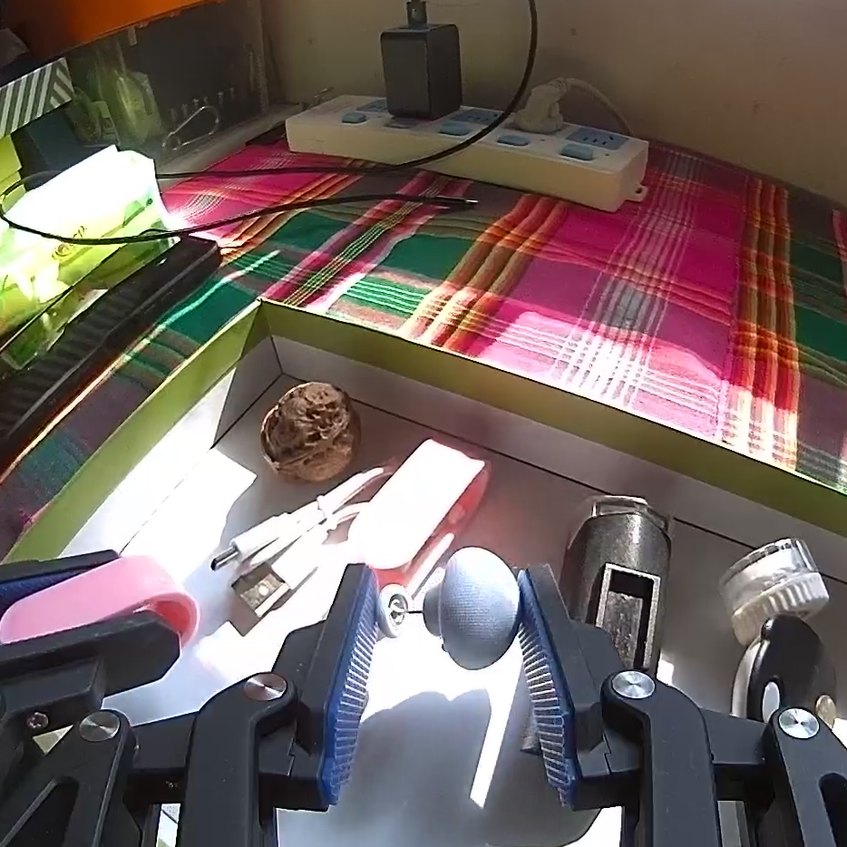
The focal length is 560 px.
Input: Give me the signed offset of the dark metal cylinder from the camera along each of the axes x right, y down, z forward, in cm.
Output: (4.2, 2.8, 12.5)
Input: Estimate the camera-relative 3D coordinates of the grey ball. Units: cm. Axes: x right, y down, z forward.
Output: (0.6, 3.3, 10.5)
Input: Suppose the camera sits at the origin with axes x right, y down, z forward. Where, in cm, is the walnut?
Output: (-3.6, -0.2, 15.4)
